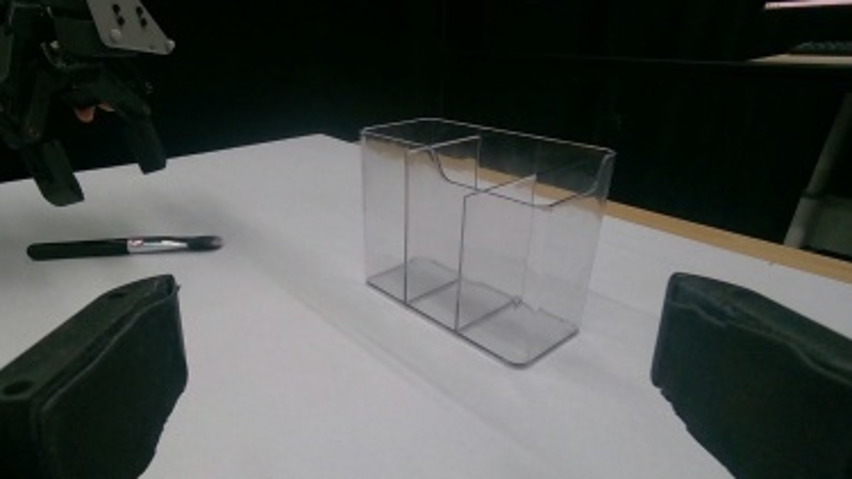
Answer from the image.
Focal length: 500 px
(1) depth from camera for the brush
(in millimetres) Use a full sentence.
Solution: Judging by eye, the brush is 378 mm from the camera.
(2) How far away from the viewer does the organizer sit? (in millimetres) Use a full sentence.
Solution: The distance from the camera to the organizer comes out to 233 mm.
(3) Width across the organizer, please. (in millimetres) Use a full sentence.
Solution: In reality, the organizer is 132 mm wide.
